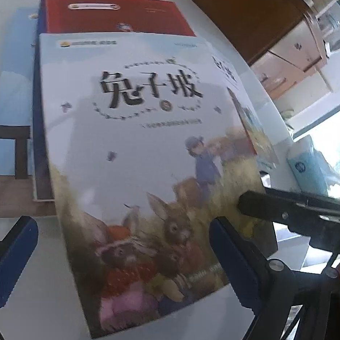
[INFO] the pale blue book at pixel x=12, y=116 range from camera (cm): 12
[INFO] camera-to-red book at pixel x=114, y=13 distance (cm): 18
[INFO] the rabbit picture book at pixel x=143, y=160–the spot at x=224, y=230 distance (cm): 7
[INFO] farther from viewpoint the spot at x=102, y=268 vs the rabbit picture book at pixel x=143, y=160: rabbit picture book at pixel x=143, y=160
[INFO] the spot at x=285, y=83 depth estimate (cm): 108
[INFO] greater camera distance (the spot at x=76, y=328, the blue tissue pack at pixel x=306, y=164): blue tissue pack at pixel x=306, y=164
